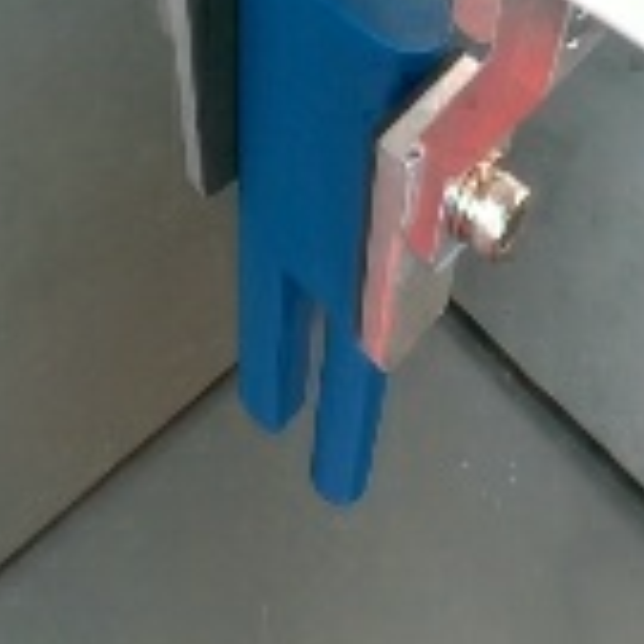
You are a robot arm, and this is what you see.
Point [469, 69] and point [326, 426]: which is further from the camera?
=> point [326, 426]
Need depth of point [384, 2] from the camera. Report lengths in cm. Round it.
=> 12 cm
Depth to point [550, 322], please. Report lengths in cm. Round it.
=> 41 cm
